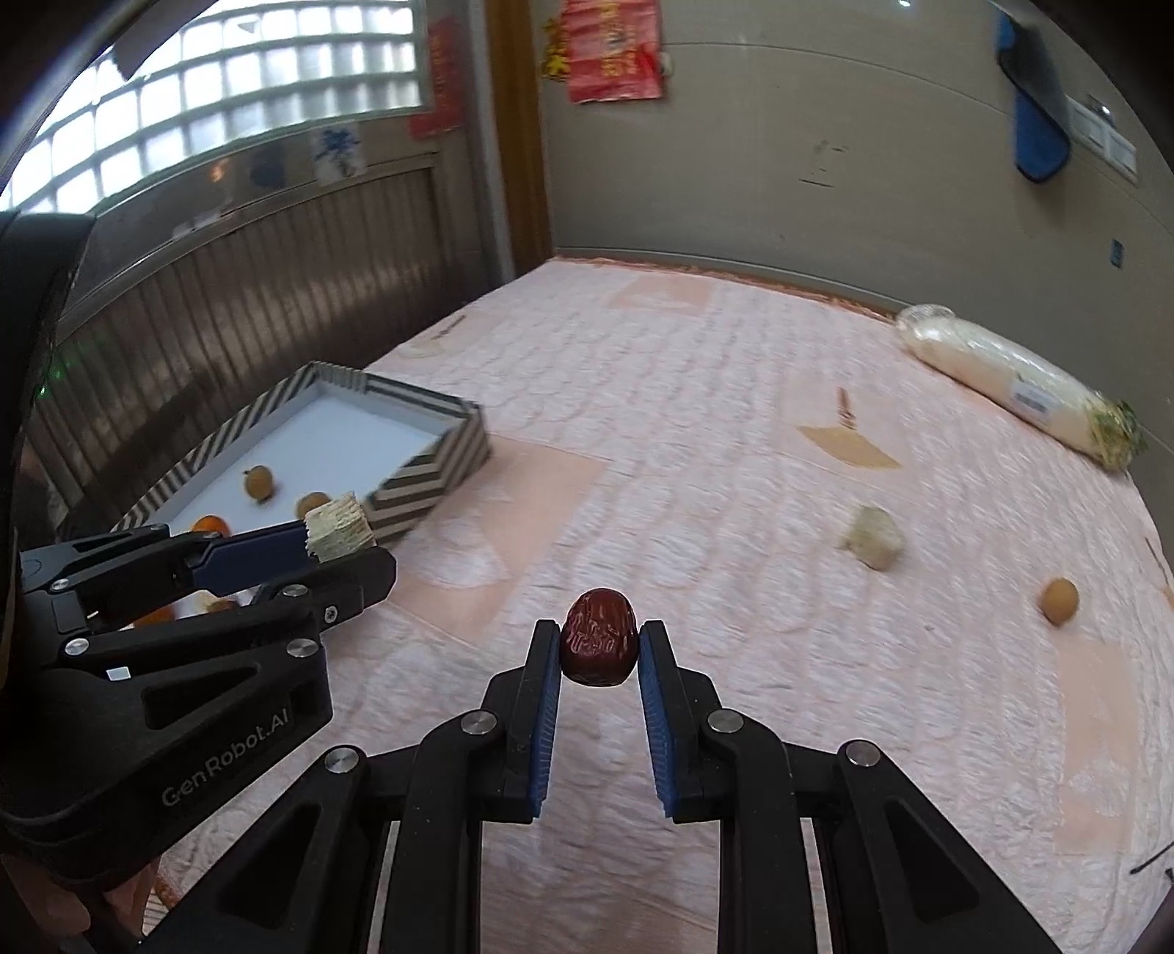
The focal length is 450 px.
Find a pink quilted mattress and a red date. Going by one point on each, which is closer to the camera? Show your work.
Pink quilted mattress: at (679, 461), depth: about 26.0 cm
Red date: at (601, 641), depth: about 11.6 cm
Depths: 11.6 < 26.0
Closer to the camera: red date
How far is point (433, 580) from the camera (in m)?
0.210
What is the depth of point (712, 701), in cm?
8.5
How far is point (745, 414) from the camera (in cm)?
29.4
